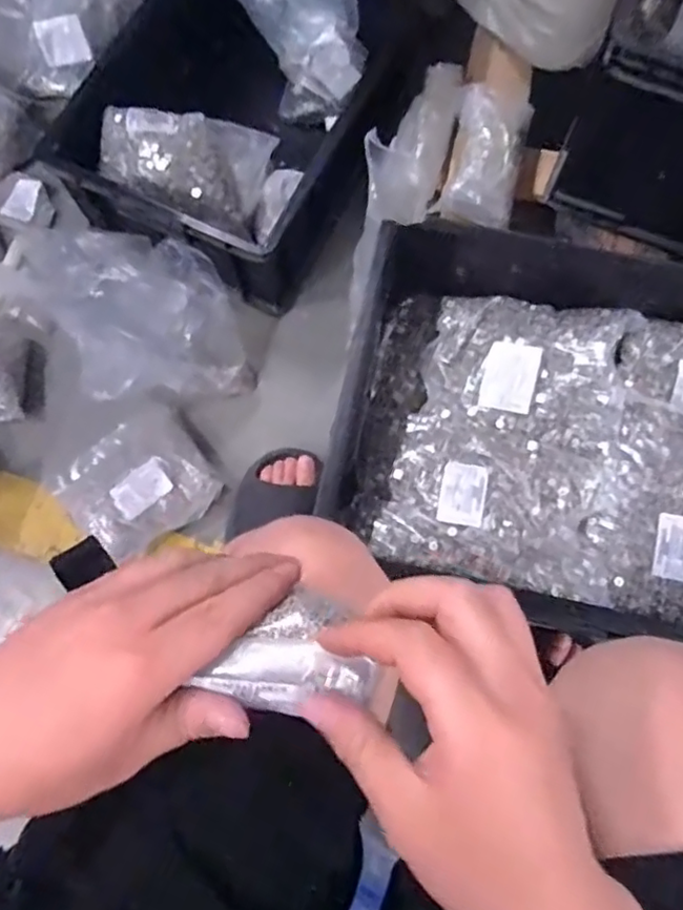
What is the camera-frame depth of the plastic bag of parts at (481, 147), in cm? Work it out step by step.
Edge pixels: (495, 93), (459, 223)
Actual size across the view ≈ 17.1 cm
Apparent size = sqrt((495 - 459)^2 + (223 - 93)^2) = 135 px
Focal length ≈ 620 px
Distance = focal length * actual size / apparent size = 620 * 17.1 / 135 = 78.5 cm
